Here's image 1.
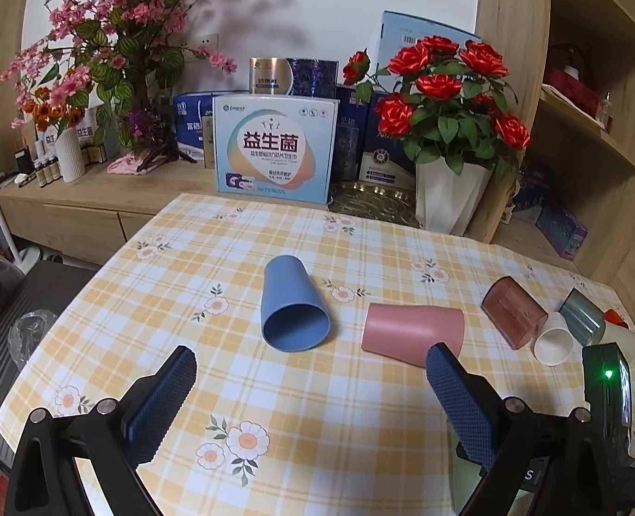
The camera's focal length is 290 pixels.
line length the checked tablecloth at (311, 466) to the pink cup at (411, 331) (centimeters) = 16.4
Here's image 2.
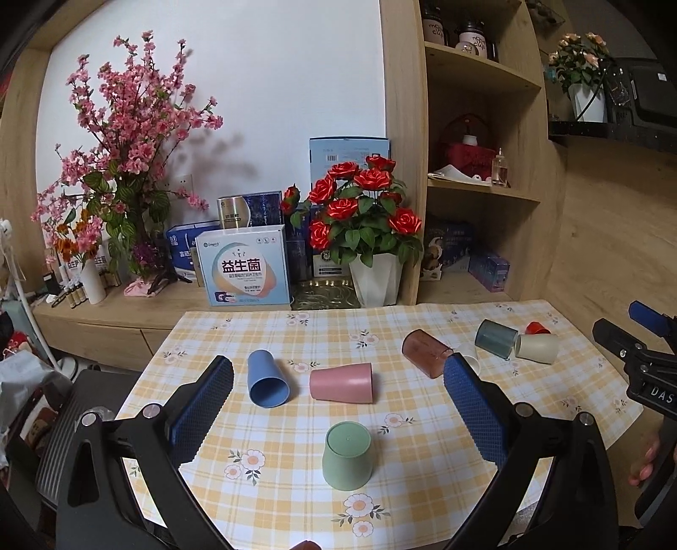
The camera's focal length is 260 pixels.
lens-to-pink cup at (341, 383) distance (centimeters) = 40.8
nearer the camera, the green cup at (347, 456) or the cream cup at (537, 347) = green cup
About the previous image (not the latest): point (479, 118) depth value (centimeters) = 37.3
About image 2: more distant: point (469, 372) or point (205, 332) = point (205, 332)
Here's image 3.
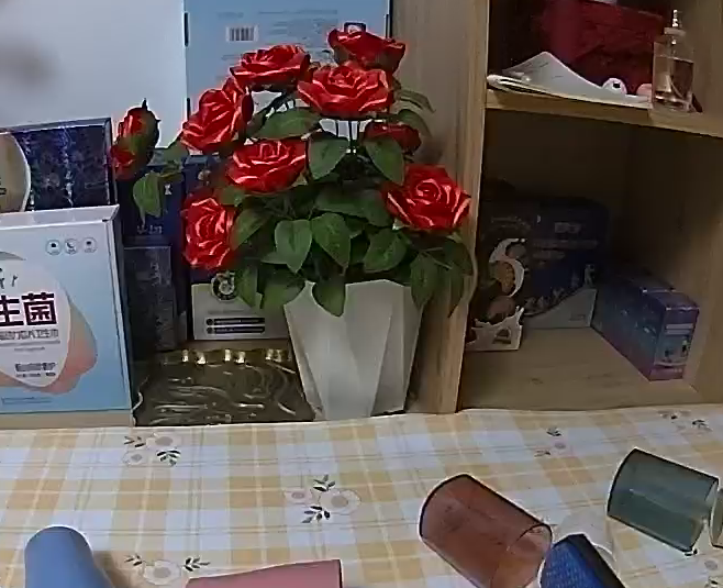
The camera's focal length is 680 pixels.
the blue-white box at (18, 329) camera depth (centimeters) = 70.4
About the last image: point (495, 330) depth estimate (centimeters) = 96.2
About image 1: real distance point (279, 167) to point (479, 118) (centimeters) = 42.4
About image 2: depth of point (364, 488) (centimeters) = 27.9
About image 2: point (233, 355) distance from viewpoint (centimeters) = 54.4
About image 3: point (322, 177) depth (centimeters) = 56.1
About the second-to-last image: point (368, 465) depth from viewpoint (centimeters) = 27.0
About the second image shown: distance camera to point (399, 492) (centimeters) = 26.9
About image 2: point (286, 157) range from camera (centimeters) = 86.9
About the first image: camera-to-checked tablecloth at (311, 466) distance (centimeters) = 20.4
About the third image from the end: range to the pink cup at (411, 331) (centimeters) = 27.5
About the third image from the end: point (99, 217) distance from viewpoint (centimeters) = 62.6
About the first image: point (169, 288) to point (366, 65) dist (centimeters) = 52.3
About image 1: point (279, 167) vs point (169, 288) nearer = point (169, 288)
